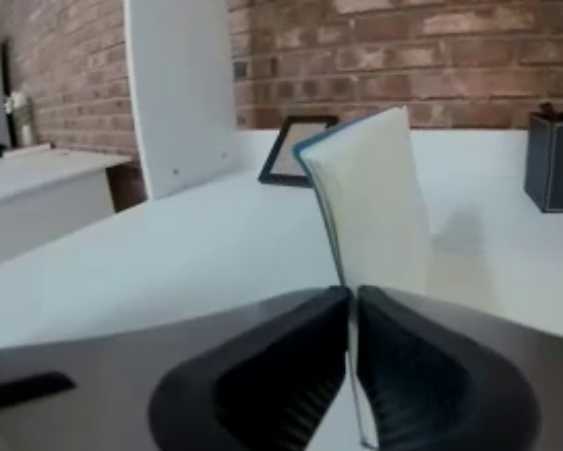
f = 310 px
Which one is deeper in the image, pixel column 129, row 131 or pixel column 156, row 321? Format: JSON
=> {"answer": "pixel column 129, row 131"}
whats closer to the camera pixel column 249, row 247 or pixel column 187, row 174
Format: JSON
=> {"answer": "pixel column 249, row 247"}
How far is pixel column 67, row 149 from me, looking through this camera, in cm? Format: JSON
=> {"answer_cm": 140.2}
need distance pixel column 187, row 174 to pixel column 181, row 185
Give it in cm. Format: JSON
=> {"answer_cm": 2.3}
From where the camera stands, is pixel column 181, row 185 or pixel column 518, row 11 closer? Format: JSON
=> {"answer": "pixel column 518, row 11"}
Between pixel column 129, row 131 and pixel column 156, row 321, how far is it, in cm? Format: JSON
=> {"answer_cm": 96.1}
